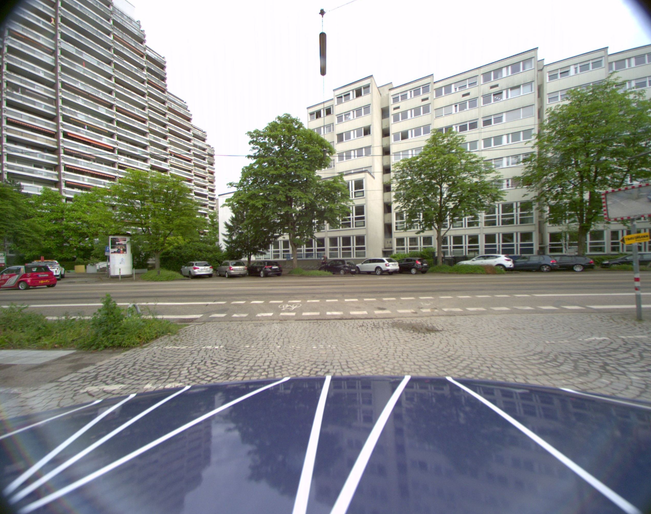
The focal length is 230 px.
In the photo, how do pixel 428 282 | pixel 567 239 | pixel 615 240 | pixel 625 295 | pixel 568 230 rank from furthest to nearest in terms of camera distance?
pixel 615 240 > pixel 567 239 > pixel 568 230 > pixel 428 282 > pixel 625 295

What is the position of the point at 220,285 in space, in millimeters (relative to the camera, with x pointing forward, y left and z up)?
(15245, 6813, -1869)

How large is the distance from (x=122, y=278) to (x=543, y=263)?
36.6 metres

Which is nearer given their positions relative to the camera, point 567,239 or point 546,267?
point 546,267

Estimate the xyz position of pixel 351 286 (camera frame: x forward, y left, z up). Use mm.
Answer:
(13187, -1487, -1680)

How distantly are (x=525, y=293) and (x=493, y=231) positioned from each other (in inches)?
938

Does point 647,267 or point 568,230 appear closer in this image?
point 647,267

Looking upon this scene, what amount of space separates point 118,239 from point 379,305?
24.6m

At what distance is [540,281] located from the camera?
13742mm

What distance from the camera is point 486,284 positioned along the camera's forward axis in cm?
1265

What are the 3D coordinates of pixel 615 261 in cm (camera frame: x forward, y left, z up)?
(2071, -2617, -42)

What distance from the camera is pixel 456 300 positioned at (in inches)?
341

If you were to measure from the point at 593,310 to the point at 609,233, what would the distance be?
33.1 metres

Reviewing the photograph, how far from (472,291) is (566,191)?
2336 cm

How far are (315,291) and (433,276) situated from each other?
11.3 m

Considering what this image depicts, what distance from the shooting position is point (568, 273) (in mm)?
18766

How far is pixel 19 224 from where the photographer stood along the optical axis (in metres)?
24.2

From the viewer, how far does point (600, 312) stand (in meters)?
6.69

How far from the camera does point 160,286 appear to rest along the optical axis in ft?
52.2

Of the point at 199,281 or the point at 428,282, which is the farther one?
the point at 199,281

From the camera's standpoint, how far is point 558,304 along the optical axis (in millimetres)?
7572

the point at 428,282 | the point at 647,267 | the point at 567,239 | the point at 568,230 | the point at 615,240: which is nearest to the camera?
the point at 428,282

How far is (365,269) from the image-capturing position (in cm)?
2110
